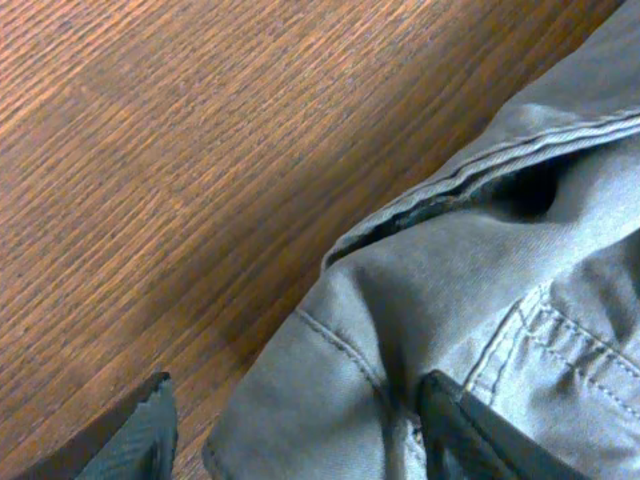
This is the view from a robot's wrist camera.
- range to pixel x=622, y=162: 11.0cm.
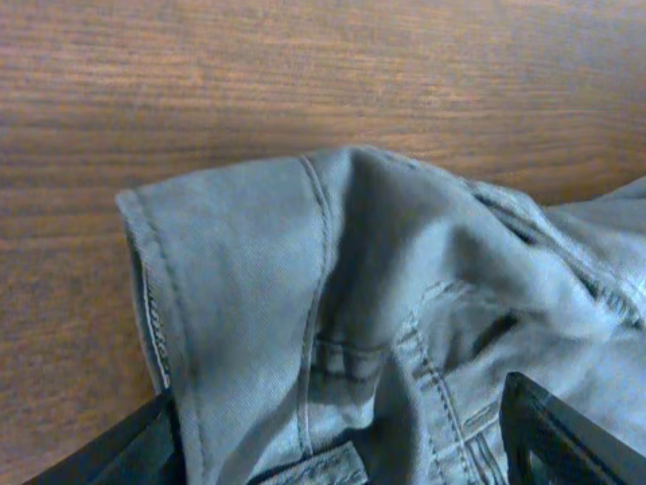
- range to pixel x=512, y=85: 20.6cm.
